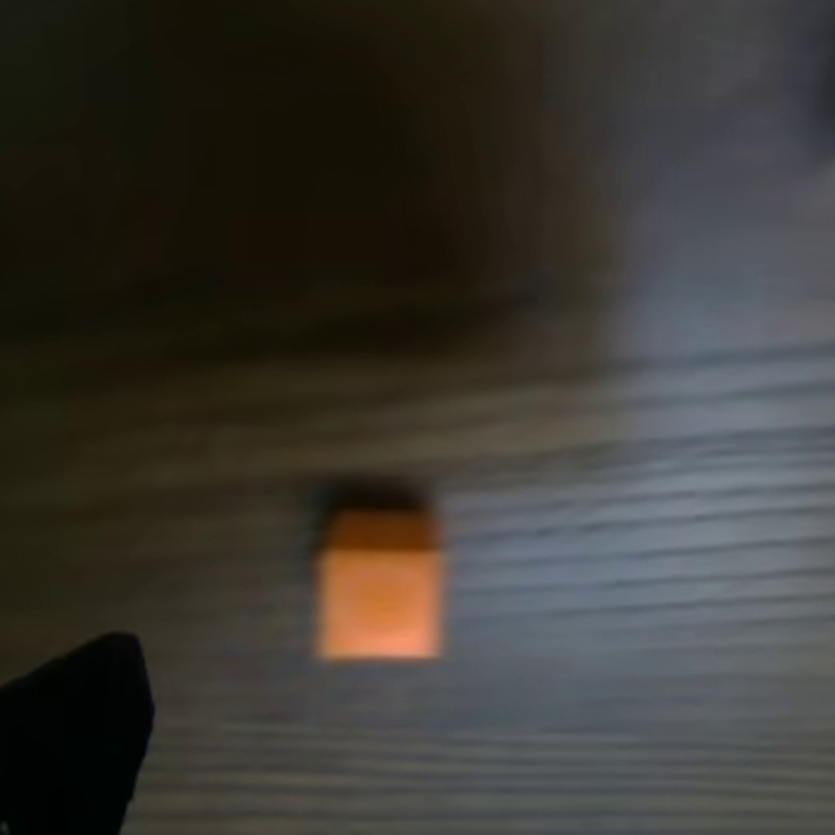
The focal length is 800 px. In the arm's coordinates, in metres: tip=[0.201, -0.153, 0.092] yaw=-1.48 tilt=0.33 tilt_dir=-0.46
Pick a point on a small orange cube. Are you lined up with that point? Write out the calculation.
Small orange cube: at (381, 556)
Spot straight below the gripper: (474, 463)
Offset right in the picture ~ -0.023 m
Offset up in the picture ~ -0.016 m
Picture right, in the arm's axes = (cos(yaw), sin(yaw)) = (cos(-1.48), sin(-1.48)) = (0.091, -0.996)
Picture up, in the arm's axes = (-sin(yaw), cos(yaw)) = (0.996, 0.091)
Move = offset right * picture right + offset up * picture up = -0.023 * (0.091, -0.996) + (-0.016) * (0.996, 0.091) = (-0.018, 0.021) m
New position = tip + move = (0.201, -0.153) + (-0.018, 0.021) = (0.183, -0.132) m
Distance to move = sqrt((-0.018)**2 + 0.021**2) = 0.028 m
Lined up (within 0.02 m)? 0.028 >= 0.02, so no
